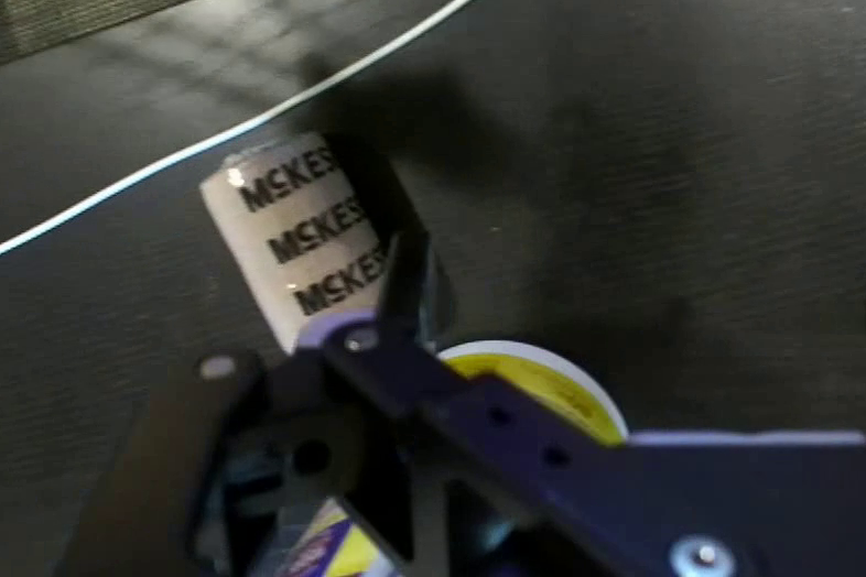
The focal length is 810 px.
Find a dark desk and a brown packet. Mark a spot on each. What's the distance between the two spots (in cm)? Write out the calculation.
Dark desk: pixel (734, 61), depth ≈ 30.5 cm
Brown packet: pixel (293, 230), depth ≈ 29.4 cm
Gap in the image plane ≈ 17.5 cm
Depth gap = 30.5 - 29.4 = 1.1 cm
Distance = √(gap in the image plane² + depth gap²) = √(17.5² + 1.1²) = 17.5 cm
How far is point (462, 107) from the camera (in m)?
0.325
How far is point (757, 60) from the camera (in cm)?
30.4
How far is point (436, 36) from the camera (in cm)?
32.2
